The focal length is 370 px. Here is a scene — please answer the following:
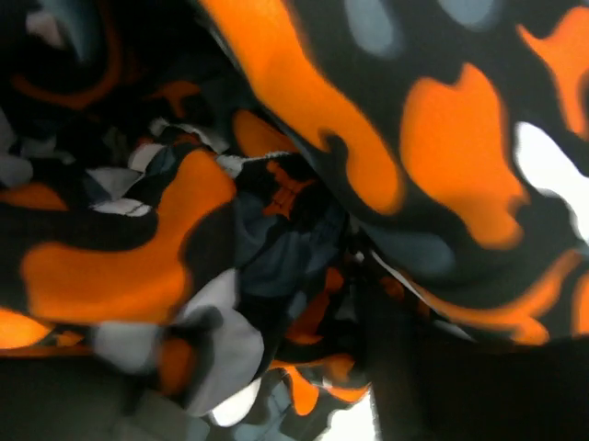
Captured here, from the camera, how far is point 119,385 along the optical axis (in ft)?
0.186

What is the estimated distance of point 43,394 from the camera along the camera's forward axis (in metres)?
0.045

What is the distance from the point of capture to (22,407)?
4.2cm

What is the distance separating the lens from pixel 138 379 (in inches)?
2.48

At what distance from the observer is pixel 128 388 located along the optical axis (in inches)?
2.34

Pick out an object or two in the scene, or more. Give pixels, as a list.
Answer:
- shorts (276, 183)
